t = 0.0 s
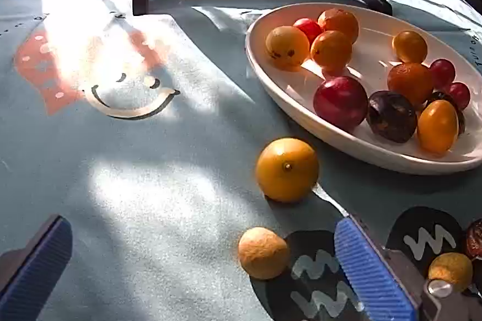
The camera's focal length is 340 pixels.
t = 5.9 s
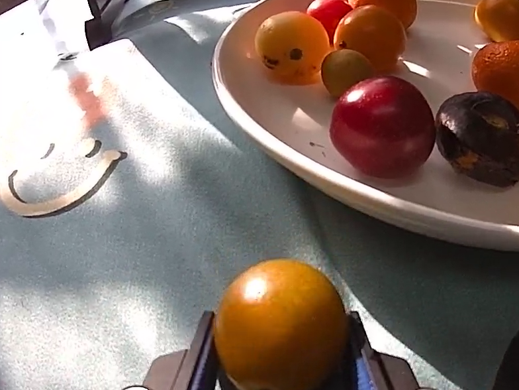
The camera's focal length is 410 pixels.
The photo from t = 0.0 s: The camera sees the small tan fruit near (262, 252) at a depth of 0.16 m.
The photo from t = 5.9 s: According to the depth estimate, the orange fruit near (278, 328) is 0.10 m from the camera.
